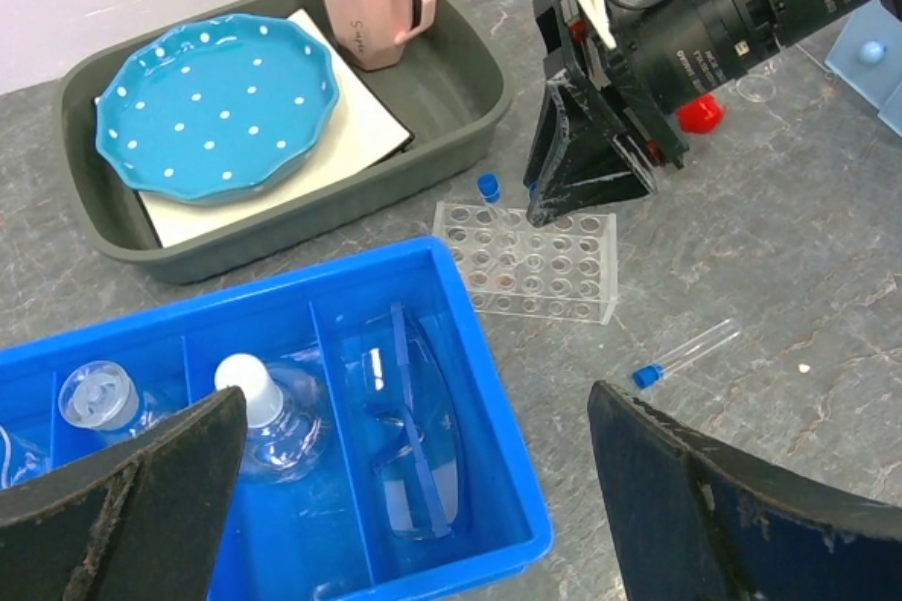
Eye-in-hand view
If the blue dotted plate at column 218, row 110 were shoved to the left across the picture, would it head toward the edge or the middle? the edge
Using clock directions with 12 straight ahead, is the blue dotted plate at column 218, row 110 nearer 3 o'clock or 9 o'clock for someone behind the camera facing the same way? 9 o'clock
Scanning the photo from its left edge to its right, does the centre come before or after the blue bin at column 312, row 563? after
